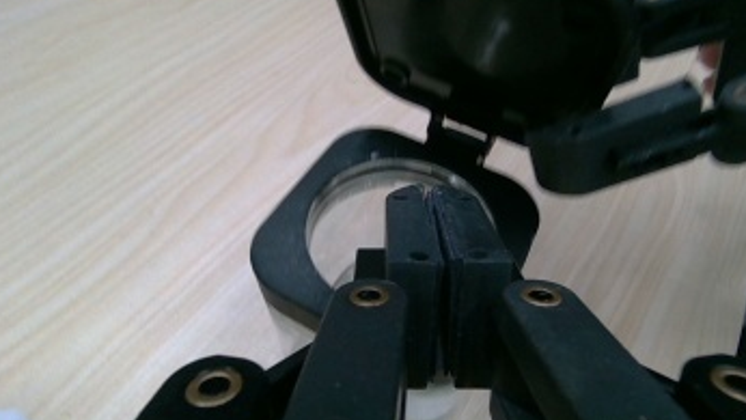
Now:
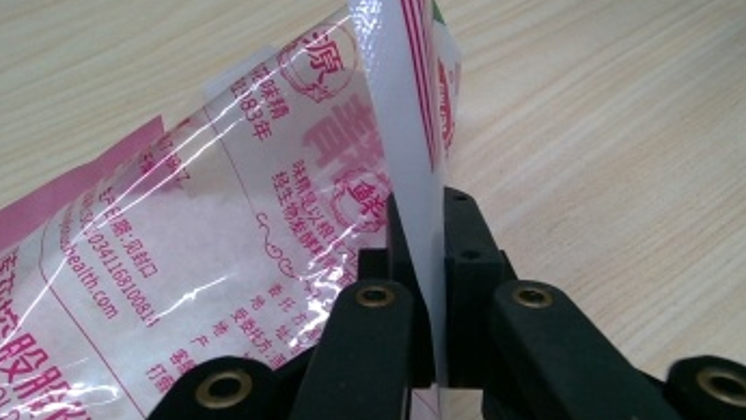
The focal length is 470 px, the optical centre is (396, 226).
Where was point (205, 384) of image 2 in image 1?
on the gripper
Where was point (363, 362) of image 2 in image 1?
on the gripper
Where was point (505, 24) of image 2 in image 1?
[42, 307]
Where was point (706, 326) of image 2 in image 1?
out of view
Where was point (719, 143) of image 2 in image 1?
hidden
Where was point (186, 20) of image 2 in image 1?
out of view
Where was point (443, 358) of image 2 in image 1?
on the gripper
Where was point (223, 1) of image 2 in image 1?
out of view
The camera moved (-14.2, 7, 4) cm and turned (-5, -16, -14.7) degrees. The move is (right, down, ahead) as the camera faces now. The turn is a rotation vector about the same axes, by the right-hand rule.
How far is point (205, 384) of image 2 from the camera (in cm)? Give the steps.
Same point in image 1: it moves with the camera, so can't triangulate
Depth by eye ≈ 6.0 cm
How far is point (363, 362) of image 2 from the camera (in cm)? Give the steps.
Same point in image 1: it moves with the camera, so can't triangulate
Depth by eye ≈ 6.1 cm
